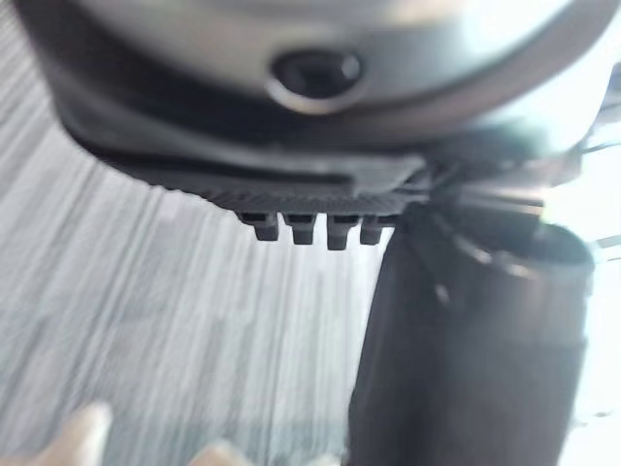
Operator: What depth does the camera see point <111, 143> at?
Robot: ~5.4 centimetres.
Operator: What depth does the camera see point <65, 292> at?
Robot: ~53.0 centimetres.
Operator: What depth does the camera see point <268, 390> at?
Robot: ~78.8 centimetres.
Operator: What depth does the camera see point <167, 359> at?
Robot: ~62.8 centimetres.
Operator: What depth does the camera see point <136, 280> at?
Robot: ~61.5 centimetres.
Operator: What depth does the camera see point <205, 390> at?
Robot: ~67.4 centimetres.
